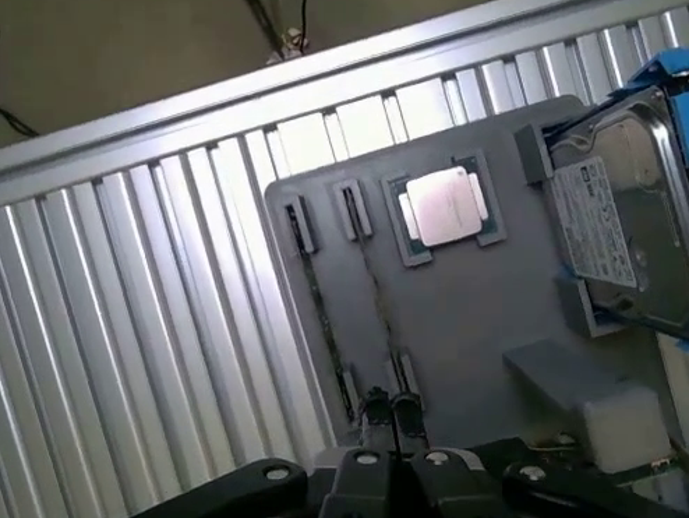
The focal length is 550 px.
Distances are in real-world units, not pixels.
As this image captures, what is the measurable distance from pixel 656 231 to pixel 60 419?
366 millimetres

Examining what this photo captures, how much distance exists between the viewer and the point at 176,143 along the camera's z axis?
1.169 ft

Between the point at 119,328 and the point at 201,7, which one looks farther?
the point at 201,7

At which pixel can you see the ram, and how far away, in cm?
[325, 317], 34.5 cm

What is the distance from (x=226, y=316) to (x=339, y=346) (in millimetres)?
77

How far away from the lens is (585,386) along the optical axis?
0.764 feet

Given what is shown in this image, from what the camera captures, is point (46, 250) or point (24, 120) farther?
point (24, 120)

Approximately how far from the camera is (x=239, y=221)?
0.36 m

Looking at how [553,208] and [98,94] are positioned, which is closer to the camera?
[553,208]

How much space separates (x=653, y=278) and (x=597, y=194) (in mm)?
50

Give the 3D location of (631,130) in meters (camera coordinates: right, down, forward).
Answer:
(0.111, -0.050, 0.211)

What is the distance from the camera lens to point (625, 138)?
0.22 metres

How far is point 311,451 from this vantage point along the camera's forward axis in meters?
0.36

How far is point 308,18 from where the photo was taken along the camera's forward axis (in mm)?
1189

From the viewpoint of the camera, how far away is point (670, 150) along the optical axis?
195 mm

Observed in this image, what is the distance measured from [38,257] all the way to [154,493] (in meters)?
0.17

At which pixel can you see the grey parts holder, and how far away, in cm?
[472, 317], 34.3 cm

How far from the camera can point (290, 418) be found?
0.36m

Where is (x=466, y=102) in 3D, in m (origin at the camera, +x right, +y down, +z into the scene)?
(0.078, -0.099, 0.348)
